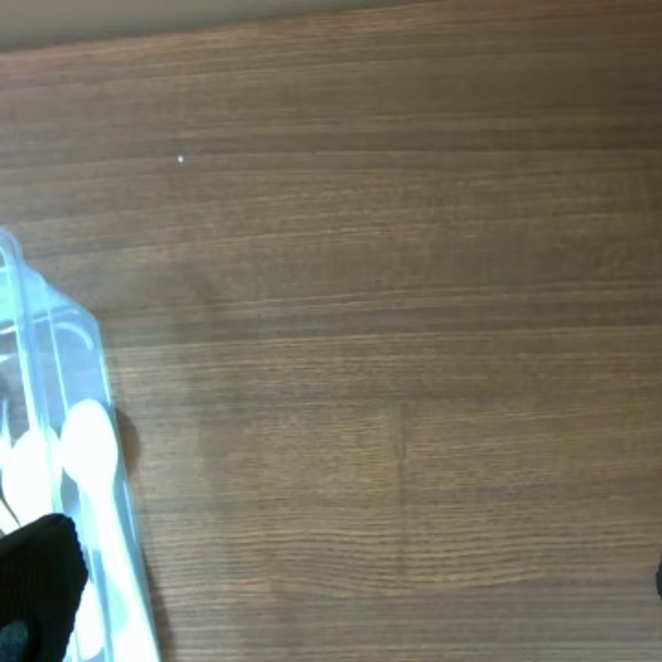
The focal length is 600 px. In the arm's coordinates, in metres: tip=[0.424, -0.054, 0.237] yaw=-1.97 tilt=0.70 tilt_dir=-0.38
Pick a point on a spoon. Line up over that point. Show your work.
Spoon: at (87, 434)
Going straight down, the gripper lands at: (380, 511)
Error right in the image ≈ -0.168 m
Error up in the image ≈ 0.041 m
Image right, in the arm's axes = (cos(yaw), sin(yaw)) = (cos(-1.97), sin(-1.97)) = (-0.389, -0.921)
Image up, in the arm's axes = (-sin(yaw), cos(yaw)) = (0.921, -0.389)
Move = error right × image right + error up × image up = -0.168 × (-0.389, -0.921) + 0.041 × (0.921, -0.389) = (0.103, 0.139) m
Goal = tip + move = (0.424, -0.054) + (0.103, 0.139) = (0.527, 0.085) m
Distance to move = √(0.103² + 0.139²) = 0.173 m
Already lined up (within 0.02 m)? 0.173 ≥ 0.02, so no
